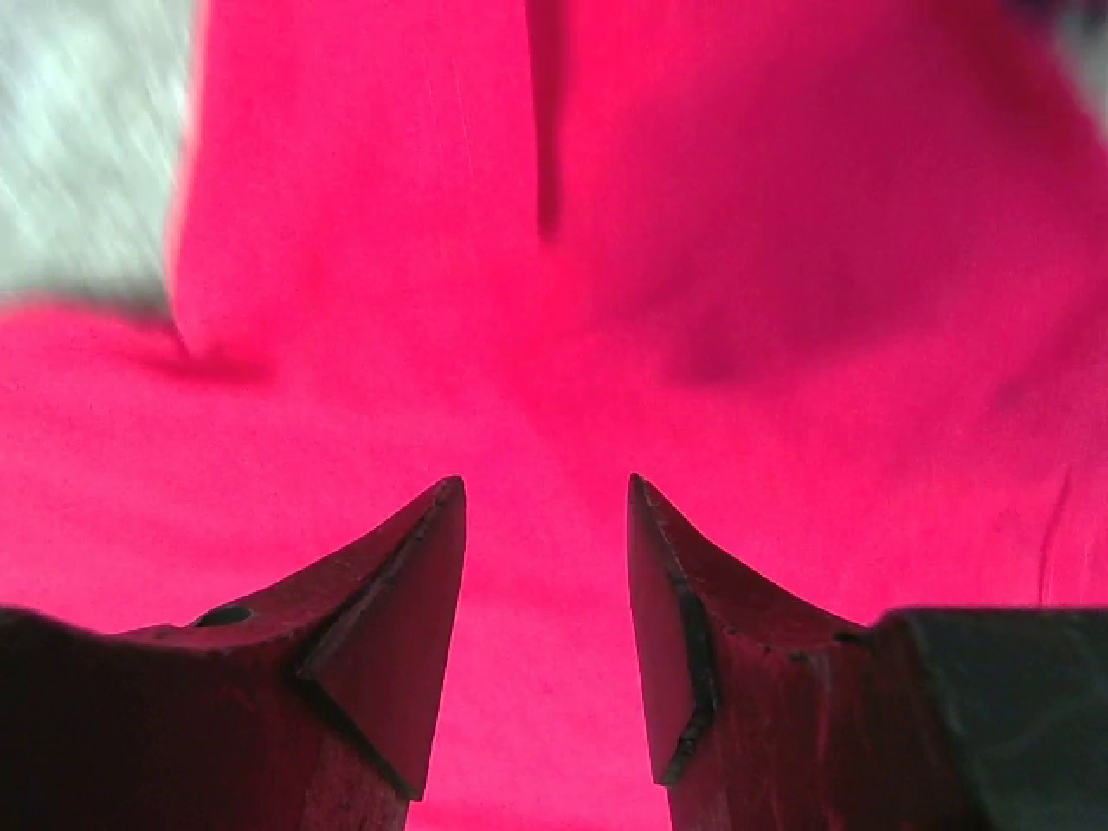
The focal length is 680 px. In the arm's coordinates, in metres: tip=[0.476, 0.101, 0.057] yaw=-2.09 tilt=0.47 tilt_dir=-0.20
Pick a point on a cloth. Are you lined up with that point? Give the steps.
Cloth: pixel (764, 255)
Spot straight below the gripper: (571, 424)
Error right in the image ≈ 0.045 m
Error up in the image ≈ 0.046 m
Image right, in the arm's axes = (cos(yaw), sin(yaw)) = (cos(-2.09), sin(-2.09)) = (-0.496, -0.868)
Image up, in the arm's axes = (-sin(yaw), cos(yaw)) = (0.868, -0.496)
Move = error right × image right + error up × image up = 0.045 × (-0.496, -0.868) + 0.046 × (0.868, -0.496) = (0.018, -0.062) m
Target = tip + move = (0.476, 0.101) + (0.018, -0.062) = (0.494, 0.039) m
Length of the move = √(0.018² + (-0.062)²) = 0.065 m
Lined up (within 0.02 m)? 0.065 ≥ 0.02, so no
